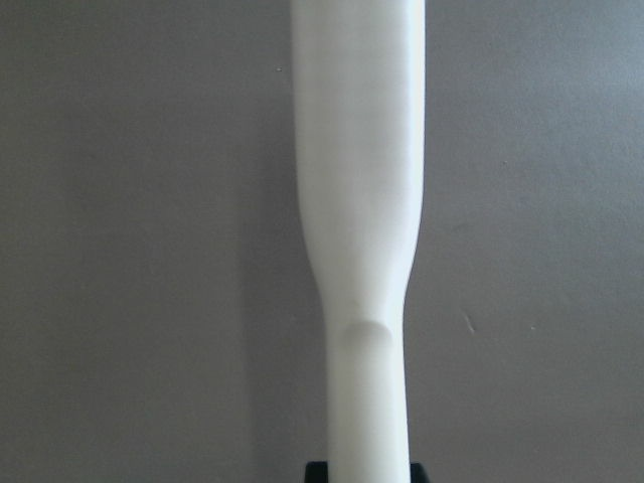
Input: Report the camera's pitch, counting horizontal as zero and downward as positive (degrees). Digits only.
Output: 82
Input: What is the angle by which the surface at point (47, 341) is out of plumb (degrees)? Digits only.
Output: 90
